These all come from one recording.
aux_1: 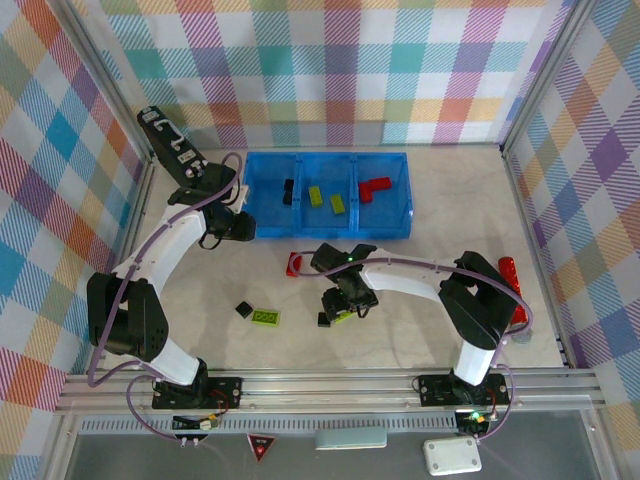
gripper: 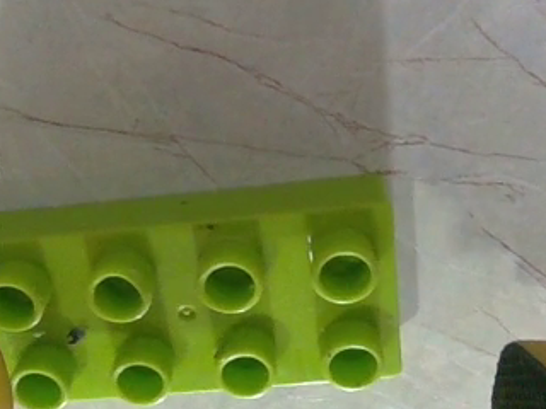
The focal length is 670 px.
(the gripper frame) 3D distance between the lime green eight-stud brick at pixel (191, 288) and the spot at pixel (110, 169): 0.022 meters
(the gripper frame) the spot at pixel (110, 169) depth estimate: 0.102 meters
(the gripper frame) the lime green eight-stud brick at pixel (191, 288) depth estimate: 0.101 meters
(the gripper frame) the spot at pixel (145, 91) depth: 0.096 meters
